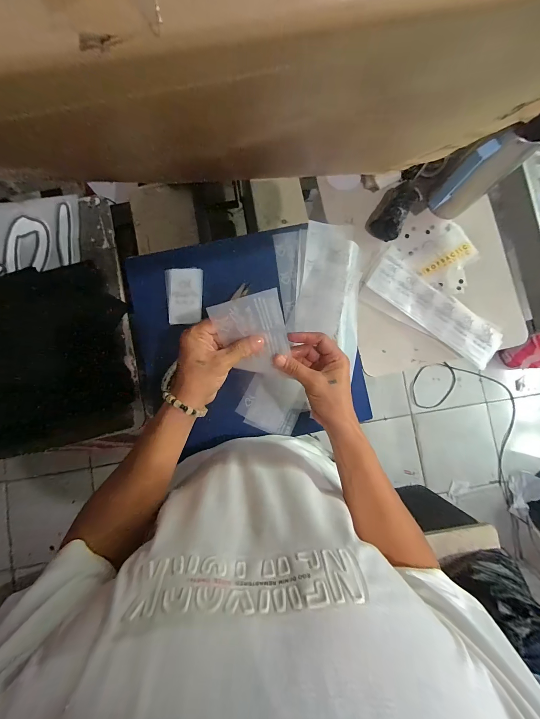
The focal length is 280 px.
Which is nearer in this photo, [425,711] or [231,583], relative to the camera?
[425,711]

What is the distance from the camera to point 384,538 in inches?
13.84

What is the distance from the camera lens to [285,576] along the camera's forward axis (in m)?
0.224

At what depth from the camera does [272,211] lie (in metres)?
0.645

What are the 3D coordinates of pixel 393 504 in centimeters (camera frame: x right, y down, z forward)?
(15.9, 18.7, 35.8)

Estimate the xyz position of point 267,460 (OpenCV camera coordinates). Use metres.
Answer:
(-0.004, 0.141, 0.386)

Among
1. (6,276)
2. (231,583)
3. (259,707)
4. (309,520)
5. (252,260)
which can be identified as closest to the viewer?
(259,707)

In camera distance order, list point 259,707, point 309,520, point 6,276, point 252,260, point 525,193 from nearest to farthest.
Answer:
point 259,707 → point 309,520 → point 252,260 → point 6,276 → point 525,193

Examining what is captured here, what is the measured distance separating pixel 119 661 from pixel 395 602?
19.2 centimetres

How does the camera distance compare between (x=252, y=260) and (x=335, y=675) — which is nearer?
(x=335, y=675)

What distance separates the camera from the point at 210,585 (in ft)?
0.694

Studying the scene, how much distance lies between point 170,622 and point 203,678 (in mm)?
39

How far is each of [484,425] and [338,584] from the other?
59.26 inches

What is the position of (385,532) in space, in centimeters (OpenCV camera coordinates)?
(14.6, 22.0, 35.2)

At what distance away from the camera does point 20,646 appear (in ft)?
0.690

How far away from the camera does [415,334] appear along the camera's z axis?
2.069ft

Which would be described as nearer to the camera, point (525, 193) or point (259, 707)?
point (259, 707)

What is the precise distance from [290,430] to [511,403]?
139.0cm

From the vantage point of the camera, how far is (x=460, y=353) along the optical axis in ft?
2.056

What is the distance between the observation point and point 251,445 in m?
0.429

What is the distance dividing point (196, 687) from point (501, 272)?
91.6 centimetres

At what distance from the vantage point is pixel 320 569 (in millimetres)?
225

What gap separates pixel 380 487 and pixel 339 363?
0.551 feet
